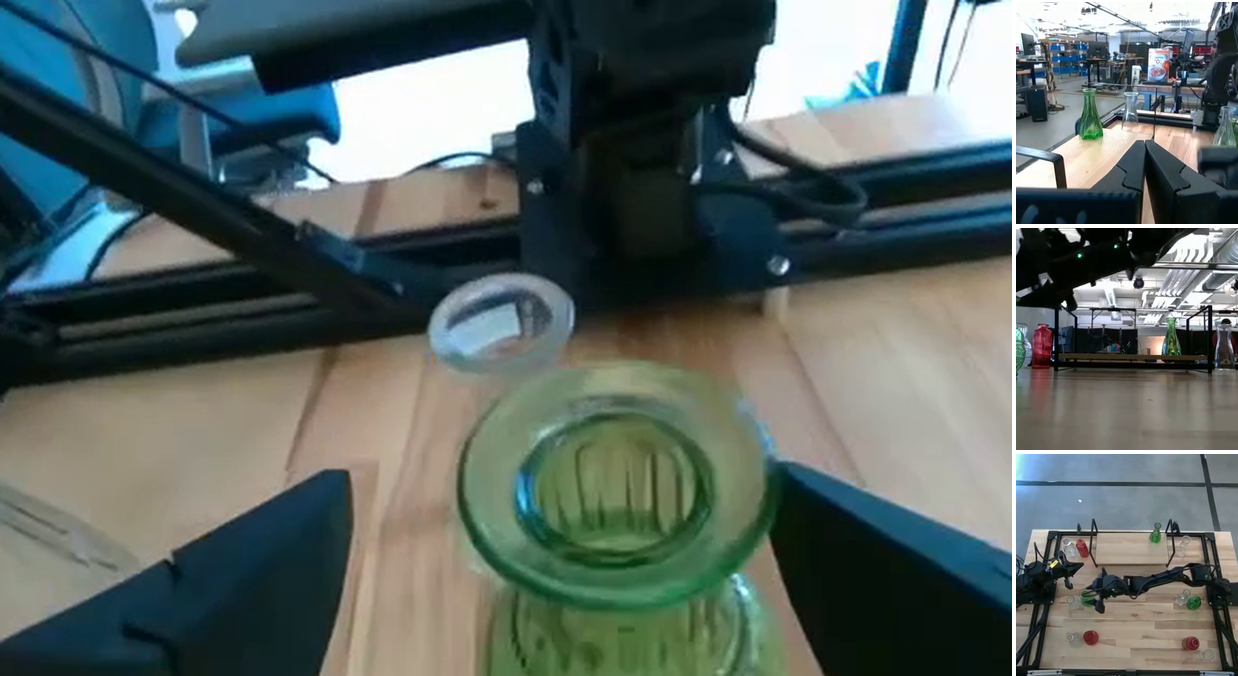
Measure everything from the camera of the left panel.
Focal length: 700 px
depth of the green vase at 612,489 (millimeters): 104
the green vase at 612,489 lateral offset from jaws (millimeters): 7 right
